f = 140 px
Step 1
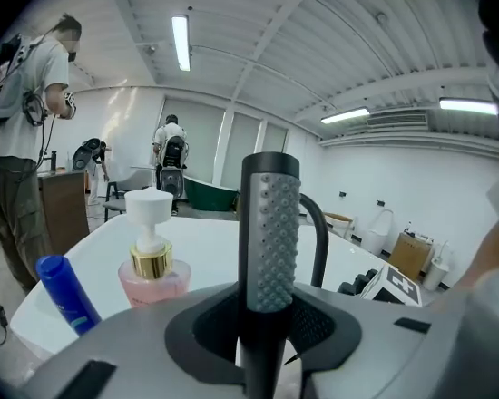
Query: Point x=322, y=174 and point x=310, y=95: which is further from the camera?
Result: Point x=322, y=174
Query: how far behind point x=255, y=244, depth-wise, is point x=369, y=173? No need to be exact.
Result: 2.7 m
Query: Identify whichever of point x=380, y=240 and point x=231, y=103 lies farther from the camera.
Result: Point x=231, y=103
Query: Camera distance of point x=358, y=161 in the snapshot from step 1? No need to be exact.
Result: 3.1 m
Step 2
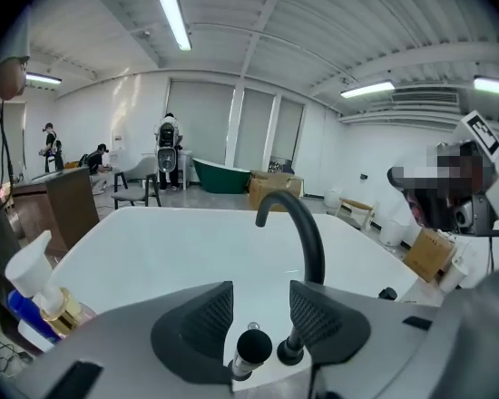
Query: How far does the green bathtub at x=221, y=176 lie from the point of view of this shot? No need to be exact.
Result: 2.8 m
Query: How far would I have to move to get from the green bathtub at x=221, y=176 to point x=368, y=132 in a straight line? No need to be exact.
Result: 4.0 m
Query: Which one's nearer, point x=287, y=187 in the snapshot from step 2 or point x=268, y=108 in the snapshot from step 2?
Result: Point x=287, y=187 in the snapshot from step 2
